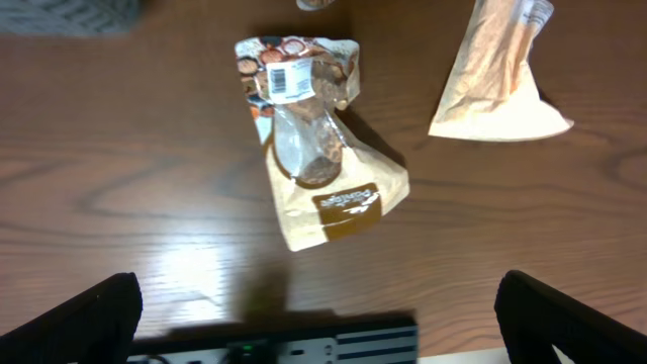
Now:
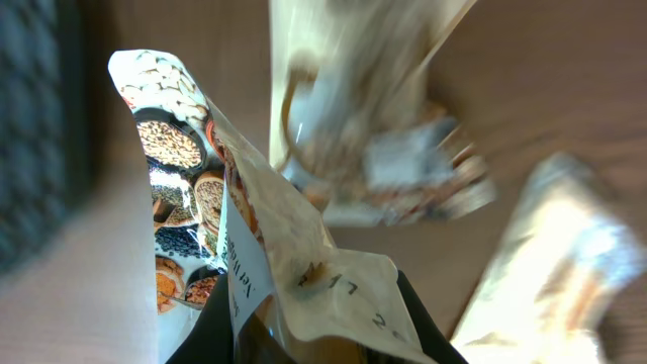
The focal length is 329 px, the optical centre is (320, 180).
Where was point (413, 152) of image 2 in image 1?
out of view
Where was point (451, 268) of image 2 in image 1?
[428, 58]
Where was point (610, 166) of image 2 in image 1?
out of view
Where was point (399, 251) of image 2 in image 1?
[390, 45]
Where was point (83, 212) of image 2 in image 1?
[139, 18]
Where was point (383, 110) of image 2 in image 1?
out of view
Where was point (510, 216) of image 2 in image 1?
[464, 16]
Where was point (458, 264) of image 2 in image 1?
[433, 55]
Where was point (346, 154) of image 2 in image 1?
out of view
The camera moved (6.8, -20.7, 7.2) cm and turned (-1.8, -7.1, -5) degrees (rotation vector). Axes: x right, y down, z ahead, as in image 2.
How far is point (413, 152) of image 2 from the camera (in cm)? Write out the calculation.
Same point in image 1: out of view, so can't triangulate
Depth ≈ 25.4 cm
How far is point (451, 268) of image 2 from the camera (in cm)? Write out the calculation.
Same point in image 1: (428, 58)
Lens distortion: small
Without the rotation = (428, 58) rotated by (1.8, 7.1, 5) degrees = (489, 52)
Parallax in y = 52 − 268 = -216 px
Pixels from centre = 52 − 180 = -128 px
Depth = (focal length × move down − pixels from centre × move ahead) / parallax = (329 × (-20.7) − (-128) × 7.2) / (-216) = (-6810.3 − (-921.6)) / (-216) = -5888.7 / (-216) = 27.3 cm
